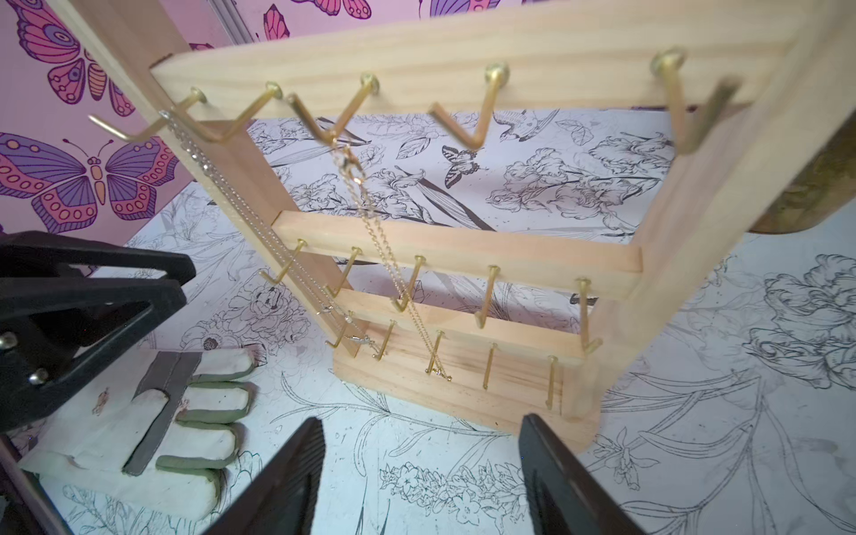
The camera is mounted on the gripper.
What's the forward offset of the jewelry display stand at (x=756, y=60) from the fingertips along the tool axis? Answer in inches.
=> About 0.7 in
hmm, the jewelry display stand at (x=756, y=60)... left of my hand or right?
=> Right
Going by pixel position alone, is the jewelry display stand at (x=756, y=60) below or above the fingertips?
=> Above
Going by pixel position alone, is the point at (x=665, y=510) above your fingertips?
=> No
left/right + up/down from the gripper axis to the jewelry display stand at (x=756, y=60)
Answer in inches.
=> 3.0 in to the right, 3.8 in up
